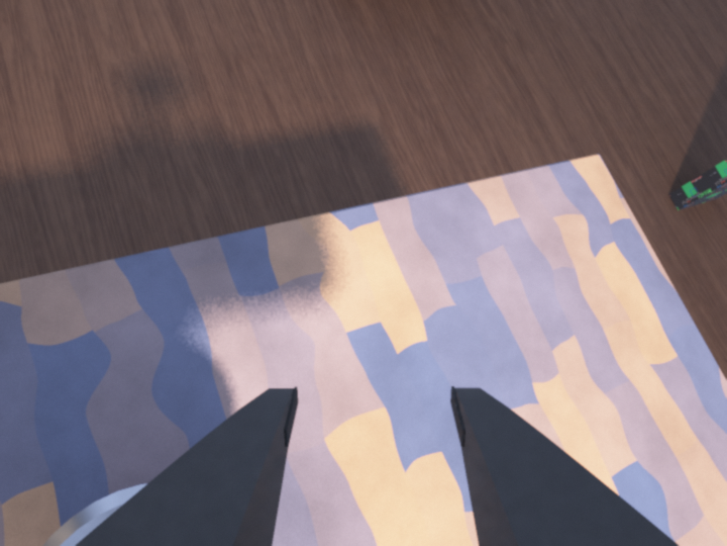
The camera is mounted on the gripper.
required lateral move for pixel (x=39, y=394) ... left
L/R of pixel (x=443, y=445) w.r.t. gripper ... right
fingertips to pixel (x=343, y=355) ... 181 mm
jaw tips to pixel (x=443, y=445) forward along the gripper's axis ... 143 mm
